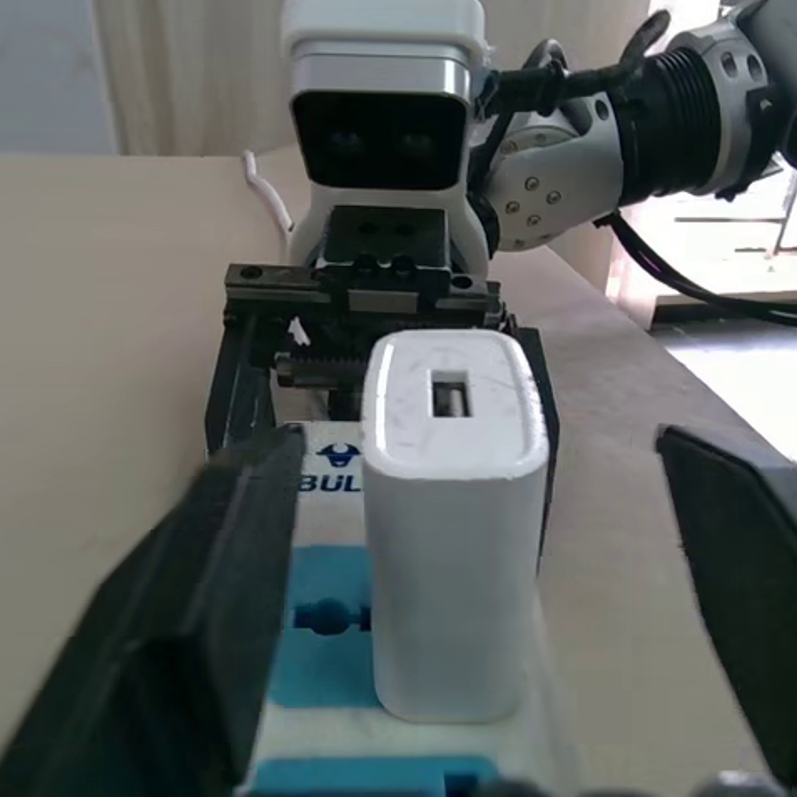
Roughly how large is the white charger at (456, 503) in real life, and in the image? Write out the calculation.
Actual size ≈ 6.6 cm
Edges: (456, 331), (456, 722)
Size in pixels = 722 − 331 = 391 px
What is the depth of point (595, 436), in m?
0.250
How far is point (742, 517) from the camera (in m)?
0.079
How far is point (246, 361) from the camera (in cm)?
17.4
